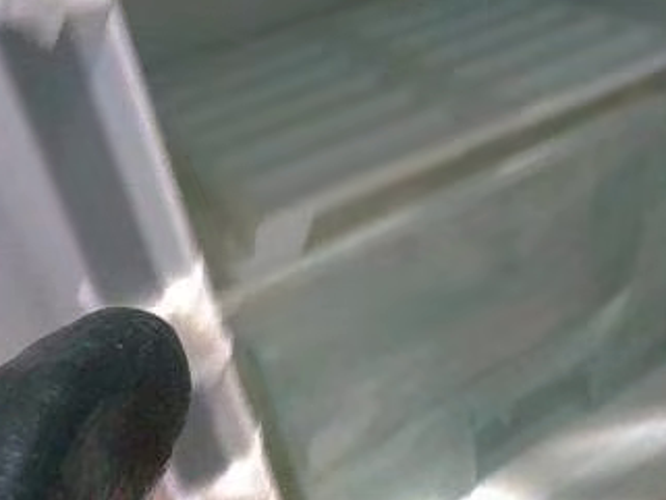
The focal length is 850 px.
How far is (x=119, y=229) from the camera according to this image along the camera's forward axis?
240 millimetres

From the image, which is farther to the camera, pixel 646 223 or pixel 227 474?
pixel 646 223

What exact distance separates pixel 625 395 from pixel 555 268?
15.1 cm

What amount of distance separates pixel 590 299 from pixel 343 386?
18.7cm

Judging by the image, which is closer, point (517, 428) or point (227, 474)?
point (227, 474)

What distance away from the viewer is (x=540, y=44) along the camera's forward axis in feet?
1.67

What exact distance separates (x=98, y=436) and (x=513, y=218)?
39.7cm

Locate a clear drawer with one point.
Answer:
(430, 326)

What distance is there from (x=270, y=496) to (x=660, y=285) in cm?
35.6

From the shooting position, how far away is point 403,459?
489mm

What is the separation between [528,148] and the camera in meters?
0.44

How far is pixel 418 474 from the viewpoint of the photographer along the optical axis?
0.50 metres

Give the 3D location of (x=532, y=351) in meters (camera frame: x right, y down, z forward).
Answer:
(0.124, 0.064, 0.518)

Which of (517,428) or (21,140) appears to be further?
(517,428)

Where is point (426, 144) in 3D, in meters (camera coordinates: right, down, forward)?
(0.047, -0.052, 0.423)

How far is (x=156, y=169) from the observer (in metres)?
0.24

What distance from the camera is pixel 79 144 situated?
0.732ft

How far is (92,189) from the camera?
0.23 metres
